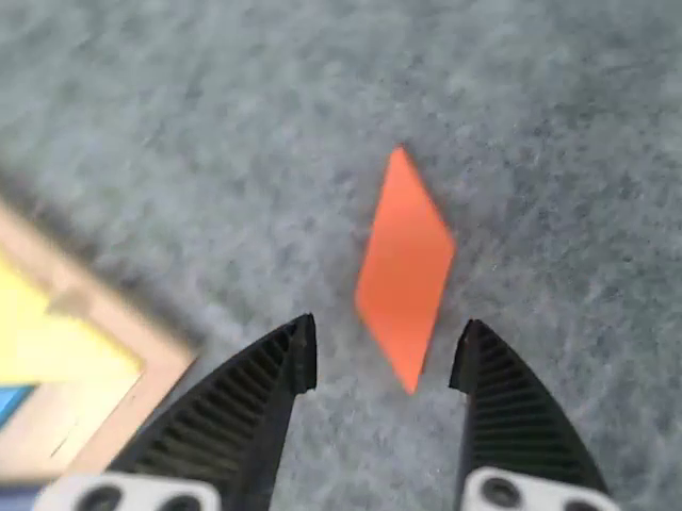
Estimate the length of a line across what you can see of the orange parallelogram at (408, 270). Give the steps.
Real span ~ 2.6 cm
Endpoints: (365, 259), (446, 280)
Apparent span = sqrt((446 - 365)**2 + (280 - 259)**2) = 84 px
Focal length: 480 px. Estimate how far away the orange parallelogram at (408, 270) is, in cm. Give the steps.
Depth = focal length * real span / apparent span = 480 * 2.6 / 84 = 14.9 cm
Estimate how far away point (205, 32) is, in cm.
14.7
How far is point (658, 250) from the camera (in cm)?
15.6
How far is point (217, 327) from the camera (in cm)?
15.4
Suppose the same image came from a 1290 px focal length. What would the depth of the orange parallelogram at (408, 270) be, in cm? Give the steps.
Depth = focal length * real span / apparent span = 1290 * 2.6 / 84 = 39.9 cm
